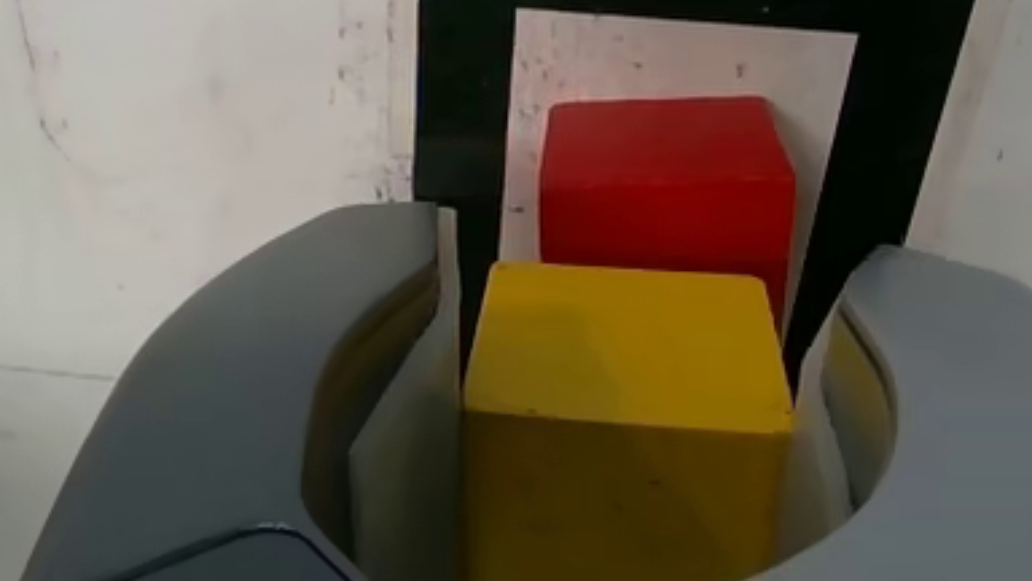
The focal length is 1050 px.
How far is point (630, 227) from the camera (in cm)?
16.1
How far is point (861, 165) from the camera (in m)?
0.20
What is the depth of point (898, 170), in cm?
19.5
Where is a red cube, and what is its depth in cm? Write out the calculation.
Position in the image: (670, 184)
Opposite edges: (537, 197), (795, 211)
Apparent size = √((795 − 537)² + (211 − 197)²) = 258 px
Physical size ≈ 3.8 cm
Depth = focal length × physical size ÷ apparent size = 1050 × 3.8 ÷ 258 = 15.5 cm
